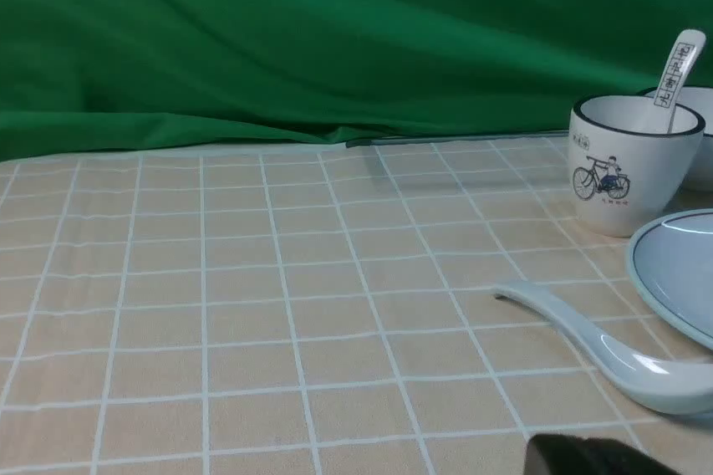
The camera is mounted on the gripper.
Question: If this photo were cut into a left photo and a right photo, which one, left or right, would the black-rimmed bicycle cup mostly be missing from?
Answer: Left

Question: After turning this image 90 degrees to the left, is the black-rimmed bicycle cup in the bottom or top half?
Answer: Top

